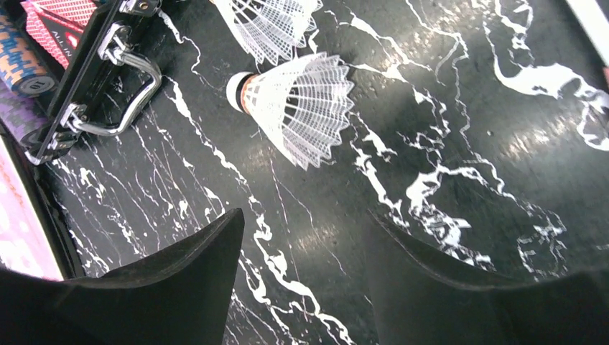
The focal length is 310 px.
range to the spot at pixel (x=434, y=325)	6.7 cm
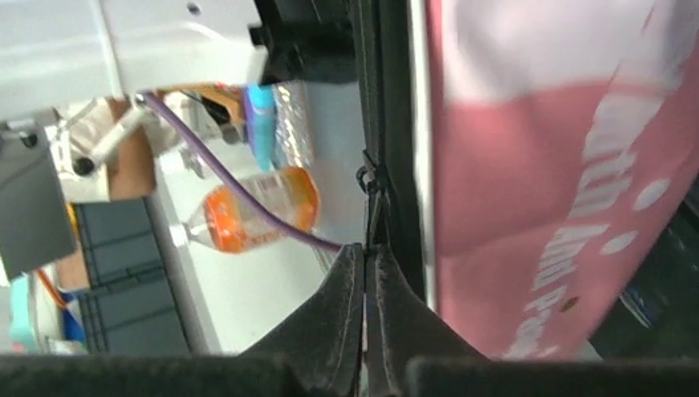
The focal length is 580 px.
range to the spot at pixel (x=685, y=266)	28.9 cm
